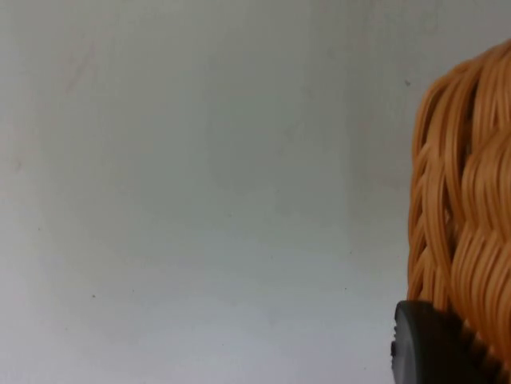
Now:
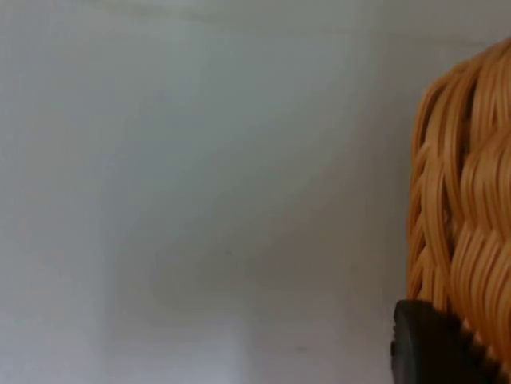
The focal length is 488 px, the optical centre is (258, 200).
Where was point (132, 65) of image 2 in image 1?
out of view
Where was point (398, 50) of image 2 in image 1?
out of view
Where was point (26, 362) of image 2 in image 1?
out of view
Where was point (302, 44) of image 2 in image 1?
out of view
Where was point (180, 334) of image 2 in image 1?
out of view
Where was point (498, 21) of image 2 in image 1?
out of view
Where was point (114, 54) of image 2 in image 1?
out of view
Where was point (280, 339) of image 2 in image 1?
out of view
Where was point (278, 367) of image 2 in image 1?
out of view
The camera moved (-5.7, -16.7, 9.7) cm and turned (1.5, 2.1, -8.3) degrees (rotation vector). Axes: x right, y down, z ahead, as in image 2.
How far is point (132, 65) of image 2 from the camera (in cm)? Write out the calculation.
Same point in image 1: out of view, so can't triangulate
Depth ≈ 11.9 cm
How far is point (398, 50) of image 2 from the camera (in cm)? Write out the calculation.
Same point in image 1: out of view, so can't triangulate
Depth ≈ 14.9 cm
